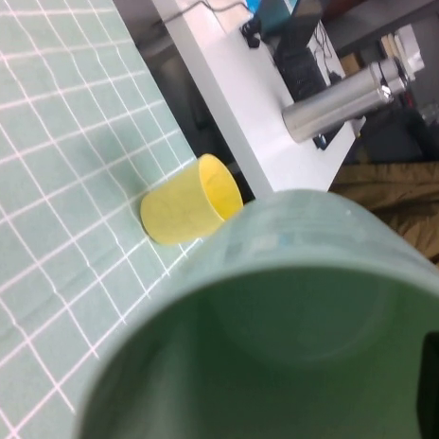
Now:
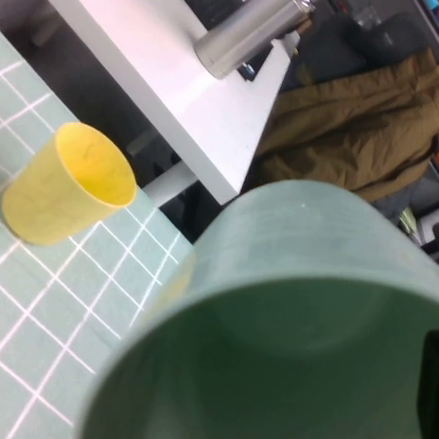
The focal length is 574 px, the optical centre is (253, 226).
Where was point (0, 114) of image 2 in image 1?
[145, 138]
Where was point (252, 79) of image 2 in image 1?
[323, 149]
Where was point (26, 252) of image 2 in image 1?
[151, 247]
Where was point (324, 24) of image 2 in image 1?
[392, 113]
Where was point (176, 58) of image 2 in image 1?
[268, 119]
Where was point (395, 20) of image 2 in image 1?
out of view
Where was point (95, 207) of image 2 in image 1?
[215, 222]
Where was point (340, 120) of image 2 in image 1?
[391, 201]
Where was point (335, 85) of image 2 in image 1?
[392, 168]
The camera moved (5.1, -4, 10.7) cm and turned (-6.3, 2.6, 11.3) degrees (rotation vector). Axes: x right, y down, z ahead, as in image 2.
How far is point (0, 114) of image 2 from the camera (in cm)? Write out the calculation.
Same point in image 1: (145, 138)
Lens distortion: small
With the camera's turn undone = (145, 138) rotated by (6.3, -2.6, -11.3) degrees = (93, 98)
Disparity in x = 93 - 0 = 93 px
Pixels from centre = 93 - 253 = -160 px
Depth = (focal length * move right - pixels from centre * move ahead) / disparity = (574 * 5.1 - (-160) * 10.7) / 93 = (2927.4 - (-1712)) / 93 = 4639.4 / 93 = 49.9 cm
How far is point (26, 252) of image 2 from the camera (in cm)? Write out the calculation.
Same point in image 1: (151, 247)
Lens distortion: small
With the camera's turn undone = (151, 247) rotated by (6.3, -2.6, -11.3) degrees = (124, 206)
Disparity in x = 124 - 26 = 98 px
Pixels from centre = 124 - 253 = -129 px
Depth = (focal length * move right - pixels from centre * move ahead) / disparity = (574 * 5.1 - (-129) * 10.7) / 98 = (2927.4 - (-1380.3)) / 98 = 4307.7 / 98 = 44.0 cm
